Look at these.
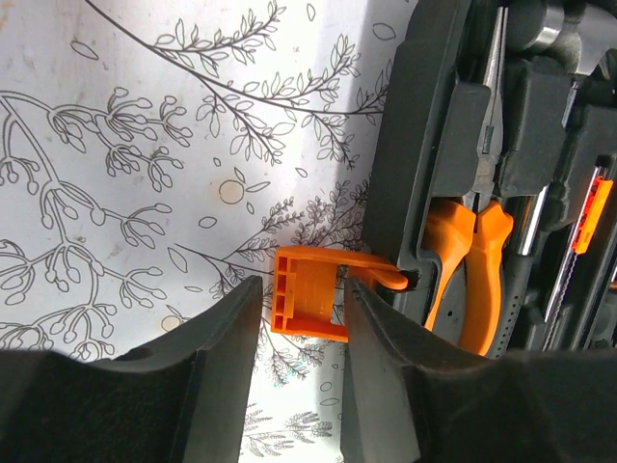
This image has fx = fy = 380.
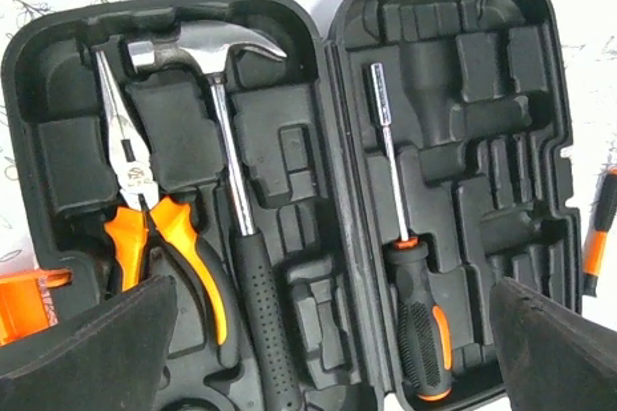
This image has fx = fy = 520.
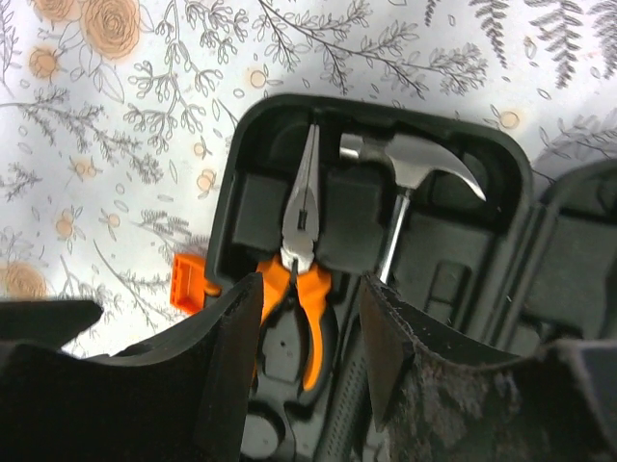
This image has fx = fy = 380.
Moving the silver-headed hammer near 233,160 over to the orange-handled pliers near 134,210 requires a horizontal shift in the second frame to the left.
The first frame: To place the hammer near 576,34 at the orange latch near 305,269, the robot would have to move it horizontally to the left in the image.
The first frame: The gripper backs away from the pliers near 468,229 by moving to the left.
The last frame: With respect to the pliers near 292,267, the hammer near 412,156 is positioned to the right in the frame.
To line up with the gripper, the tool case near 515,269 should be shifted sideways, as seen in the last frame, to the left.
